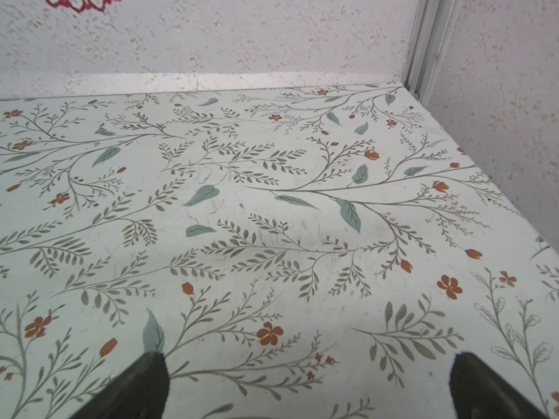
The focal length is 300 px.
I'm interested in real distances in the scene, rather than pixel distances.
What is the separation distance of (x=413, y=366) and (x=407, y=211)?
0.398ft

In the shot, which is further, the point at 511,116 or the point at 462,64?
the point at 462,64

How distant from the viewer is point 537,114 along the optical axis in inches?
10.45

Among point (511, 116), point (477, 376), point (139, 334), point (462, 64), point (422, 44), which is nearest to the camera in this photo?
point (477, 376)

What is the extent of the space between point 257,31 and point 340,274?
1.154 ft

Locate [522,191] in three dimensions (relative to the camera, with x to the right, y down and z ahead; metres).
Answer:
(0.263, -0.019, 0.292)

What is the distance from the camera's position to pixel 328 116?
35.9 centimetres

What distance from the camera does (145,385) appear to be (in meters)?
0.09

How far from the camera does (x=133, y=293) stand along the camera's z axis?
207 mm

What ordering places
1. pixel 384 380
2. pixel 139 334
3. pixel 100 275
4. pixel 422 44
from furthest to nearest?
1. pixel 422 44
2. pixel 100 275
3. pixel 139 334
4. pixel 384 380

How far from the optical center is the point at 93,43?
1.355ft

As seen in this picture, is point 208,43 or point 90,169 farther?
point 208,43

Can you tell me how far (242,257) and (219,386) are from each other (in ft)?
0.26

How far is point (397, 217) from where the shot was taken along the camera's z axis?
0.24 m

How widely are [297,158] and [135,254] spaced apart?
0.535 ft

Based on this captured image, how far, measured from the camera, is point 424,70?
1.378ft

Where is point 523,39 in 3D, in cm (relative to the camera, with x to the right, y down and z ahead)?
(25.1, -16.4, 27.4)

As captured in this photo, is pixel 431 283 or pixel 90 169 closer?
pixel 431 283

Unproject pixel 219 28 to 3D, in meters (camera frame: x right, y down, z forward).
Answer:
(-0.079, -0.231, 0.409)

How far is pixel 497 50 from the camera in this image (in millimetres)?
305

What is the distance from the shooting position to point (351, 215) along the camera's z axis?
24.5 centimetres

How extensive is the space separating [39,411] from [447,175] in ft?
1.08

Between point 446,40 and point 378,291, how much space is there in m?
0.36
